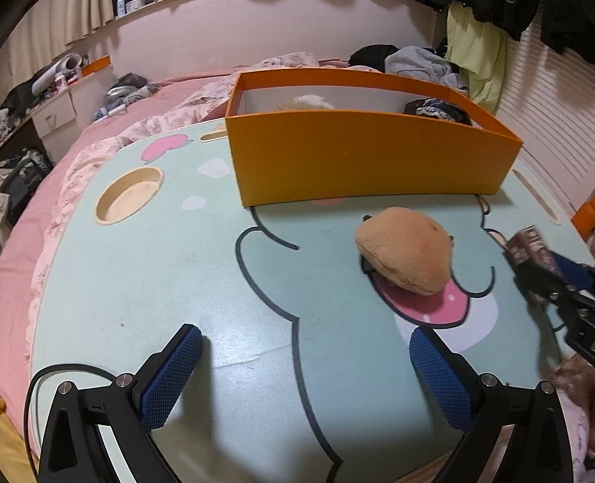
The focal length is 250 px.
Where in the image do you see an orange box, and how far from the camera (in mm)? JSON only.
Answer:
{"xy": [367, 164], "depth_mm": 151}

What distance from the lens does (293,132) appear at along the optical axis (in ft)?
0.418

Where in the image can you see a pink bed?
[9,276]

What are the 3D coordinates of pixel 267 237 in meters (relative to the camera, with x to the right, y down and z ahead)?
(-0.018, -0.002, 0.152)

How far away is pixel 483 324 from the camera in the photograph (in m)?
0.111

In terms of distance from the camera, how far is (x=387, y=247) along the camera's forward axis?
11.3 cm

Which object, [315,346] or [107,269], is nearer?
[315,346]

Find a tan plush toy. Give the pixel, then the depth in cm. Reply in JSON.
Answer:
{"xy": [407, 249], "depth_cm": 10.8}

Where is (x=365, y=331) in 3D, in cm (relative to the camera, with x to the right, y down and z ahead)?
(3.4, 4.5, 11.4)

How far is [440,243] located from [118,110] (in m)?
1.418

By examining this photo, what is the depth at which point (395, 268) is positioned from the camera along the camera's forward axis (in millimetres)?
108

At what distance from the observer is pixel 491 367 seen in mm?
93

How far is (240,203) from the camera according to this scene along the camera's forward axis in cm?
17.2

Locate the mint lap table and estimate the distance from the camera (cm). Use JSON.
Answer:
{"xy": [145, 288], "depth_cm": 12.8}

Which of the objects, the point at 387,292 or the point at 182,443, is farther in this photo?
the point at 387,292

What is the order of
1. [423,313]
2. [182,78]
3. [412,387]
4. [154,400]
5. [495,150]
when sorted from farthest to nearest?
[182,78] > [495,150] > [423,313] > [412,387] > [154,400]

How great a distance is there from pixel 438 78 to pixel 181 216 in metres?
1.214

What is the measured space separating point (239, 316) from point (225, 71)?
4.556ft

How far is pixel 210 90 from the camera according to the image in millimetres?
693

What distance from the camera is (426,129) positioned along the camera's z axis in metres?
0.129

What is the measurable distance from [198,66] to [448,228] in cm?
146.5
